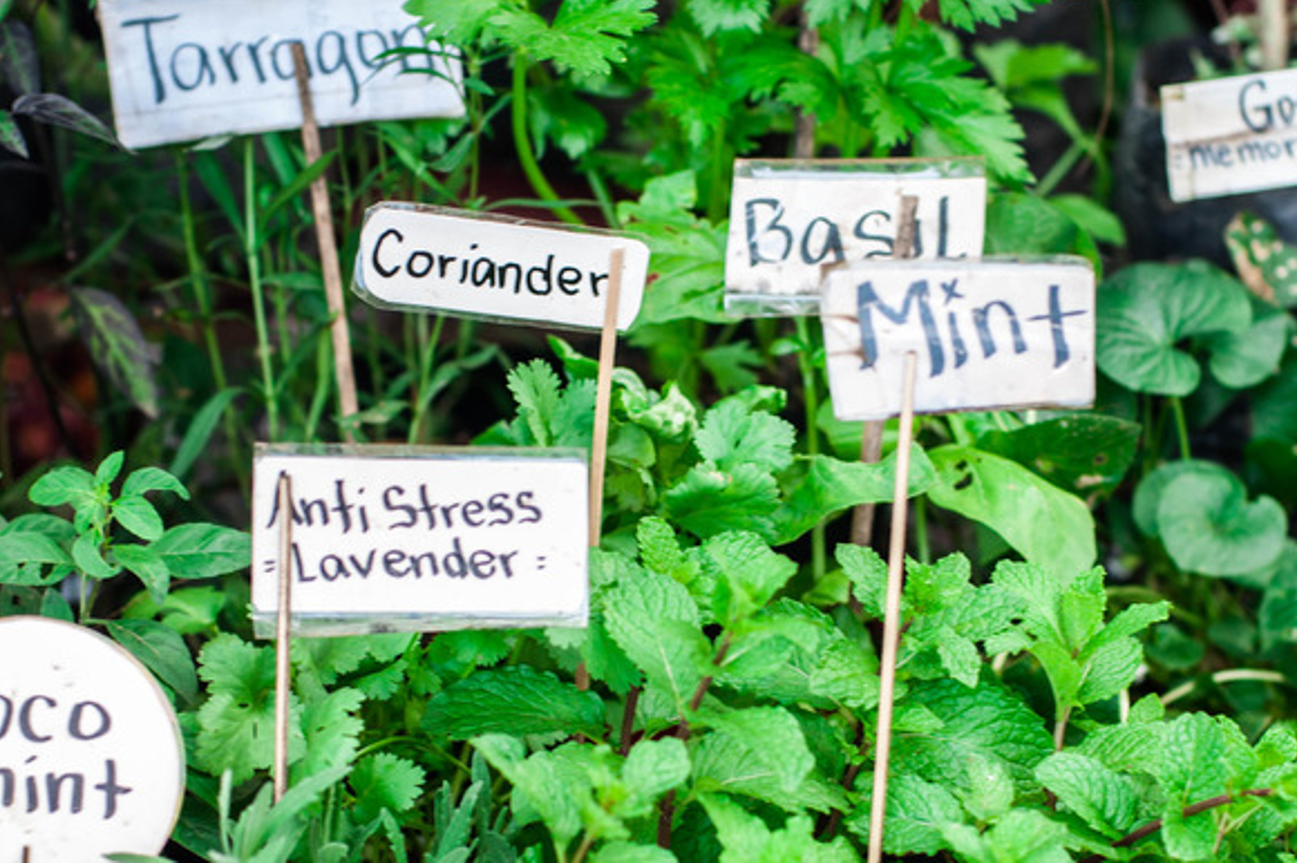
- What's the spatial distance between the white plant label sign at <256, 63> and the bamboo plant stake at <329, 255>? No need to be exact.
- 6 cm.
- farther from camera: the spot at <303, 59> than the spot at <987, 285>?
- Yes.
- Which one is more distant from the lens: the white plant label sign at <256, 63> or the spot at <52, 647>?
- The white plant label sign at <256, 63>.
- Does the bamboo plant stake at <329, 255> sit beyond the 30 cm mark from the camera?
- Yes.
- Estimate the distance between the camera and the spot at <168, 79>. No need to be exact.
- 53 cm.
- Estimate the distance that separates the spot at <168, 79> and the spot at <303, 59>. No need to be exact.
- 4 cm.
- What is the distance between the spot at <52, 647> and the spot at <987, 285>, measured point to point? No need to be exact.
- 24 cm.
